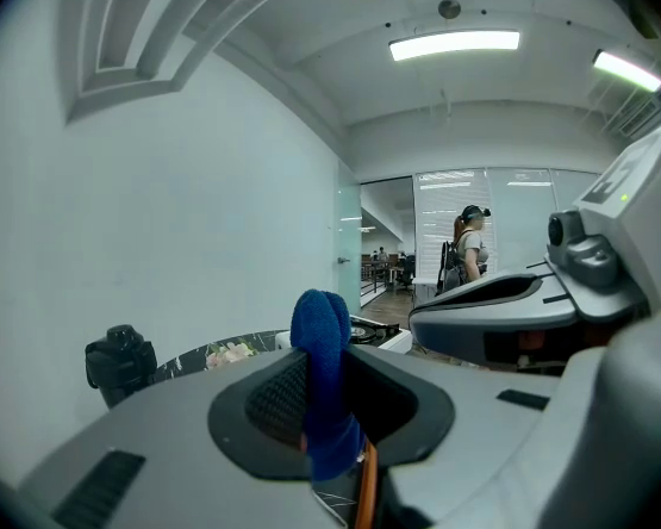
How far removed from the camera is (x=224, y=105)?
863 millimetres

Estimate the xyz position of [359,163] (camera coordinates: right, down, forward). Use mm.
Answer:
(509, -1749, 2844)

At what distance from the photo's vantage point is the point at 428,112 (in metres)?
2.125

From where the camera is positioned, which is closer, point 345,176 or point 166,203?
point 166,203

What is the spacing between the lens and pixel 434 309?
12.0 centimetres

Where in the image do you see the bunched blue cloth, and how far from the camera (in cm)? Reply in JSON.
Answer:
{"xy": [319, 334], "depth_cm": 10.0}

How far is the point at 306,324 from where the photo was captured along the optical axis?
10.3 centimetres

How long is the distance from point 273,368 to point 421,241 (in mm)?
2856

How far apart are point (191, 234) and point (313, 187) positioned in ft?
4.351

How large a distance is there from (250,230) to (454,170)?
2.896 meters

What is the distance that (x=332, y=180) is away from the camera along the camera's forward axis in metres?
2.167

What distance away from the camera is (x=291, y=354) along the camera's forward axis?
94mm

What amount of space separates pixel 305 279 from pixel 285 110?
5.549 feet

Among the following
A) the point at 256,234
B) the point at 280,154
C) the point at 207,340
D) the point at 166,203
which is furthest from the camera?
the point at 280,154

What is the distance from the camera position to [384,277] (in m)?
4.462

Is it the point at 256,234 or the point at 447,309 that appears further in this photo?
the point at 256,234

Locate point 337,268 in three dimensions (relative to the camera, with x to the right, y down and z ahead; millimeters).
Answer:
(90, 53, 2250)

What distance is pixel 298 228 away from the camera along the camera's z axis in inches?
62.97
